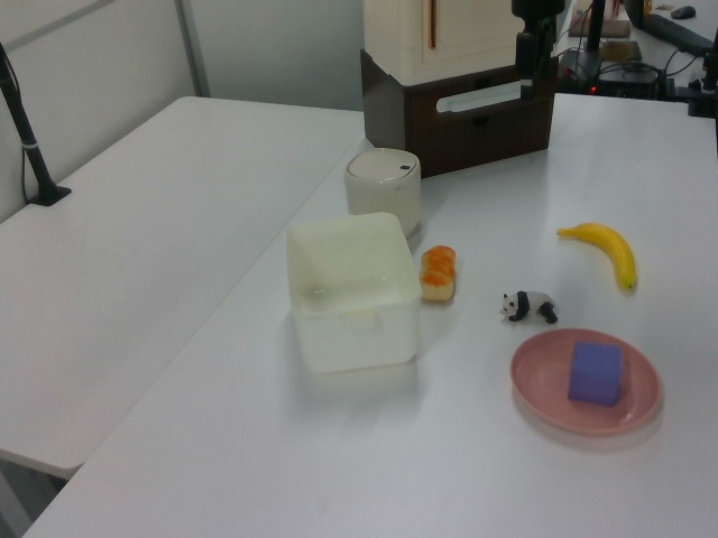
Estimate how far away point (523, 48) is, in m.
0.95
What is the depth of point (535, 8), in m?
0.95
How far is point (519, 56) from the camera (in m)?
0.96
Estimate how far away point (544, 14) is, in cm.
95.1
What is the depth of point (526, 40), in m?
0.95
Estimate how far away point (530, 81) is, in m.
0.99
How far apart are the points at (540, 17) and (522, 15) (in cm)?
2.6
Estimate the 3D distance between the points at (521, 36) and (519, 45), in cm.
1.2
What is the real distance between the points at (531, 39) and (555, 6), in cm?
6.0
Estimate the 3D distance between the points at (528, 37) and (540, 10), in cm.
4.2
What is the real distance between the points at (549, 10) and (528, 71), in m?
0.08
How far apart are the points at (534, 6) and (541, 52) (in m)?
0.07
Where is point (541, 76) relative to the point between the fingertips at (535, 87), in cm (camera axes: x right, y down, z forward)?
1.7, -2.6, 3.0
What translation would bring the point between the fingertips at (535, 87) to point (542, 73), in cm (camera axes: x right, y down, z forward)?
1.7, -3.0, 2.7
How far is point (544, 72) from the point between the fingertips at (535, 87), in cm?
4.4
